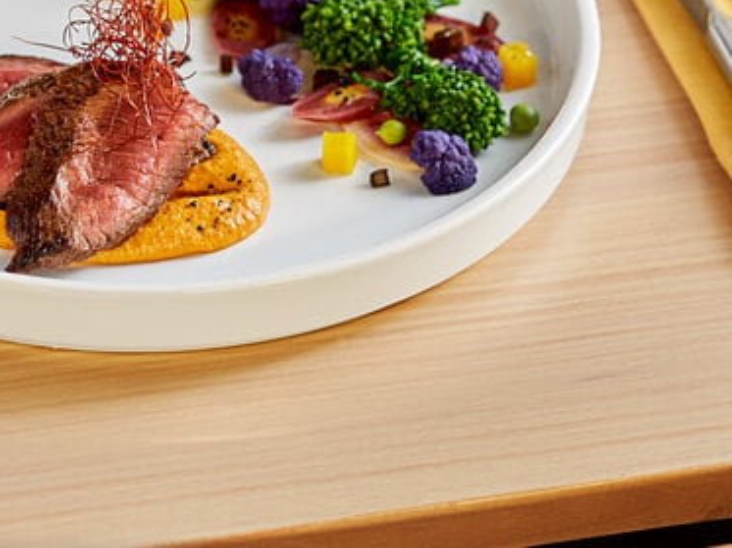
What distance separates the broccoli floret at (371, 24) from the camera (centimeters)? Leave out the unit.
91.1
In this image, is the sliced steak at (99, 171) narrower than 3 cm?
no
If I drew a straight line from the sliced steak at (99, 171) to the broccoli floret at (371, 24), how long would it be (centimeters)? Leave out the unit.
10.2
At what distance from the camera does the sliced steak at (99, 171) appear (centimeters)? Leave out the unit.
86.2
